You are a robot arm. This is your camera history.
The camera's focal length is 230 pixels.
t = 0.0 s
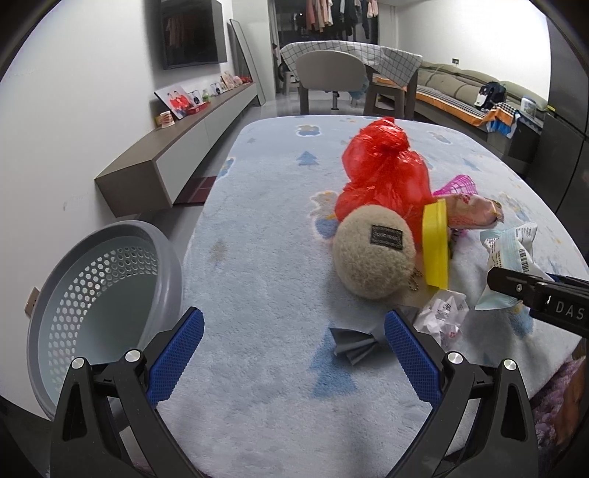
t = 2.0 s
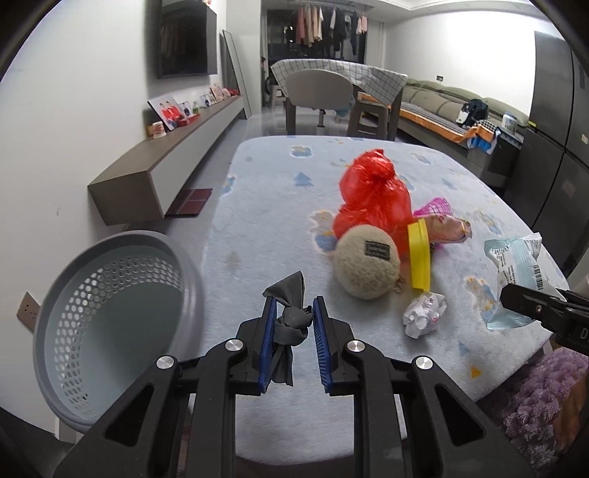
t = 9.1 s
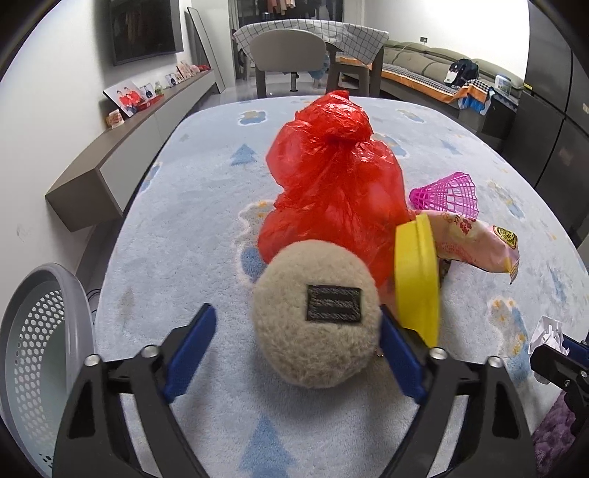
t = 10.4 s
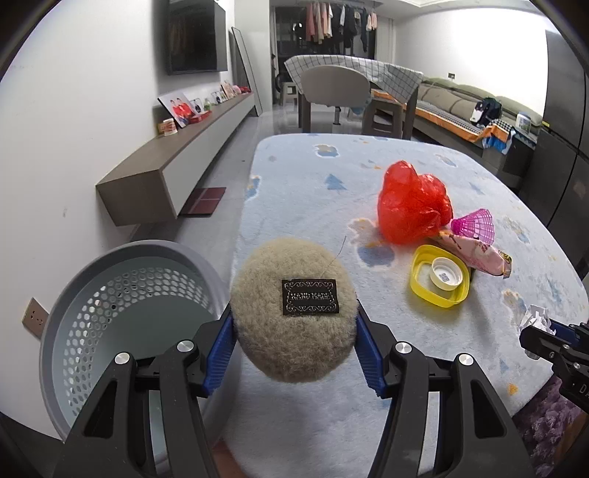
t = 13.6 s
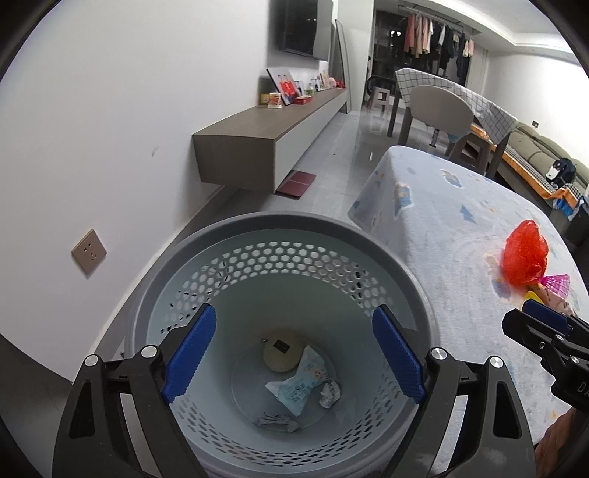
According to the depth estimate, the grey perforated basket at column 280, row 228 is 25.9cm from the camera.
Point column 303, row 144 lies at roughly 100.0cm from the camera.
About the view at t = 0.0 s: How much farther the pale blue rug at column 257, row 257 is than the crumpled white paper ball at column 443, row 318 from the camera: 8.4cm.
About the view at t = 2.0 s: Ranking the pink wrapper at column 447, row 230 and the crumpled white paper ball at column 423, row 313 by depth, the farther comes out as the pink wrapper.
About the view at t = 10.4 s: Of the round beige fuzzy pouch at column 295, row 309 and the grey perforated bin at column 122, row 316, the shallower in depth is the round beige fuzzy pouch.
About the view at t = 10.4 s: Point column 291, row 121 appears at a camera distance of 259.3cm.
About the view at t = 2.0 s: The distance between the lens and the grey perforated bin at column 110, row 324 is 27.1cm.
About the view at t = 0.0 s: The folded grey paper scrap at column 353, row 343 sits 13.7cm from the camera.
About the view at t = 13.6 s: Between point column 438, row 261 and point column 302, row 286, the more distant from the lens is point column 302, row 286.
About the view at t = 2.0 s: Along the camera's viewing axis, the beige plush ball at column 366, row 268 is 19.3cm out.
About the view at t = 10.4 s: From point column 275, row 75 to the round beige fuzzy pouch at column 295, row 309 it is 462.4cm.
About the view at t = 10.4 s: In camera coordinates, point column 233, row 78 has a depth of 241.1cm.
